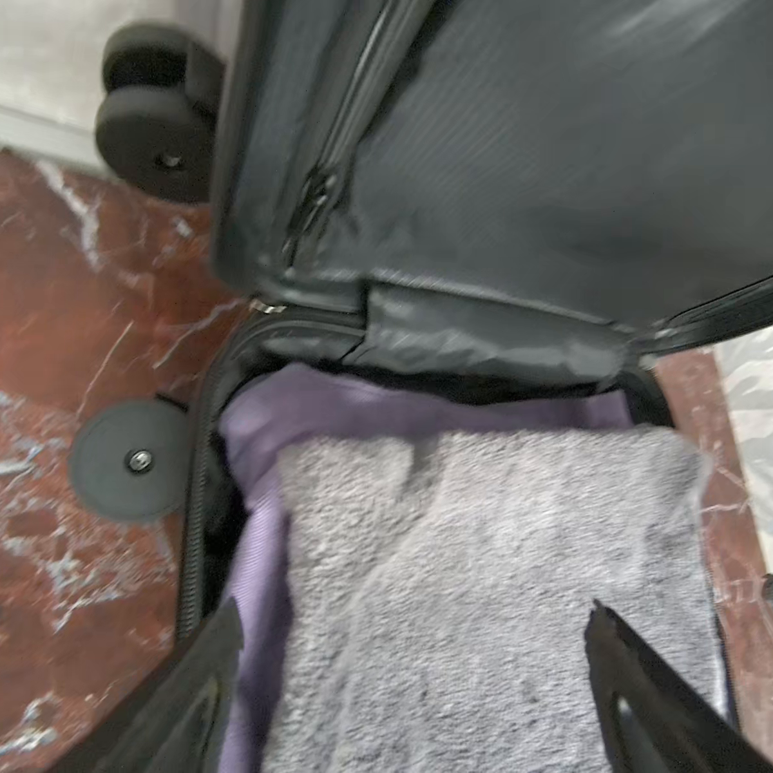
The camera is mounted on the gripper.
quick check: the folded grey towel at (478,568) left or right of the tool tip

right

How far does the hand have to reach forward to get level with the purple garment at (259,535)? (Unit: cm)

7.4cm

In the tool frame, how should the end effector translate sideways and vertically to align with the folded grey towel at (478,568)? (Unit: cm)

3.7cm to the right; 9.8cm down

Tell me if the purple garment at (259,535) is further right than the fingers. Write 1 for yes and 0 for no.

0

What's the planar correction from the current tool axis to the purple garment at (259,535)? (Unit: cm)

6.2cm to the left; 4.5cm down

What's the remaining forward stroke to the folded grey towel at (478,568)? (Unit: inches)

4.1in

